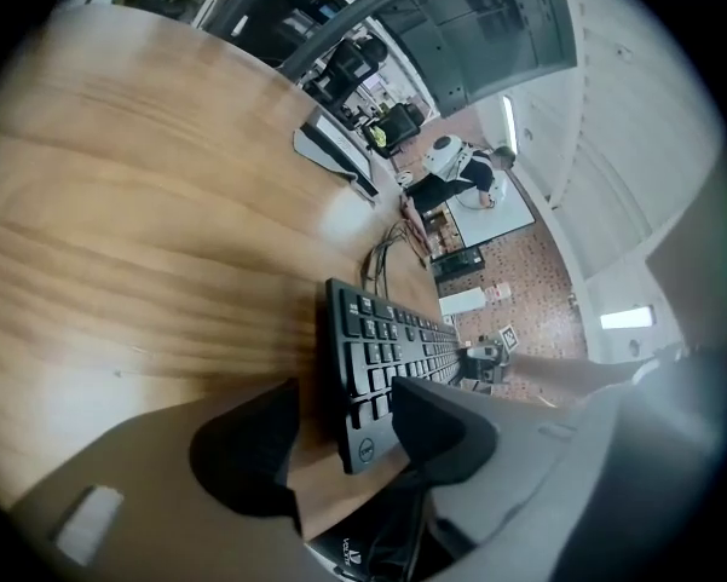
[request] How far back from the lens is the surface at (198, 269) in cm?
[reply] approximately 7.5 cm
[request] From the camera, how far is the surface at (428, 160) in cm?
[reply] approximately 144.7 cm
[request] What's the range from the camera to the surface at (324, 148) in cm?
[reply] approximately 20.9 cm
[request] Which one is closer up, the surface at (230, 374) or the surface at (482, 242)?
[reply] the surface at (230, 374)
[request] At what distance from the camera does the surface at (345, 443) appear in cm?
[reply] approximately 8.7 cm
[request] Distance of the surface at (423, 329) from the lens in cm?
[reply] approximately 18.7 cm
